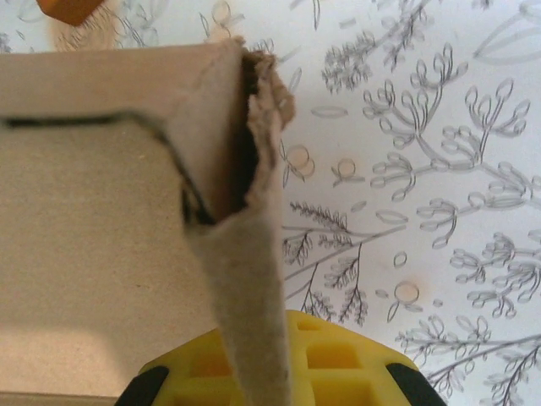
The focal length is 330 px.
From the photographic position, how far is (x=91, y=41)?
0.16 metres

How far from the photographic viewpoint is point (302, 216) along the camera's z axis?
140 mm

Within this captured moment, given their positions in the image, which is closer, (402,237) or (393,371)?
(393,371)

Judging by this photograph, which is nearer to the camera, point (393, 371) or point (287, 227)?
point (393, 371)

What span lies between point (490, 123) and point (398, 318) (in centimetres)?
8.1

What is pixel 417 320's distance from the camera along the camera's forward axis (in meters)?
0.13

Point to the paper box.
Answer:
(93, 220)

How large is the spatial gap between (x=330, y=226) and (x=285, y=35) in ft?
0.26

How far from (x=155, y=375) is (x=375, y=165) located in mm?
101

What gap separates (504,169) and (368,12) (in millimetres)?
74

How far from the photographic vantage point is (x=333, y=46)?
12.5 cm

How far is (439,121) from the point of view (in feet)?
0.38

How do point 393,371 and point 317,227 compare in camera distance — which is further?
point 317,227

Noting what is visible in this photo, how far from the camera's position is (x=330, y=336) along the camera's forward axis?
74mm

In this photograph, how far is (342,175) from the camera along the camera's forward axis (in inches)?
5.18

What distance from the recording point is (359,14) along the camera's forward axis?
120mm

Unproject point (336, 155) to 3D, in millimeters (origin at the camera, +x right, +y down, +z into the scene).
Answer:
(25, -19, 131)

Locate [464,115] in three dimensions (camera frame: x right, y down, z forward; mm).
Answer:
(67, -30, 114)
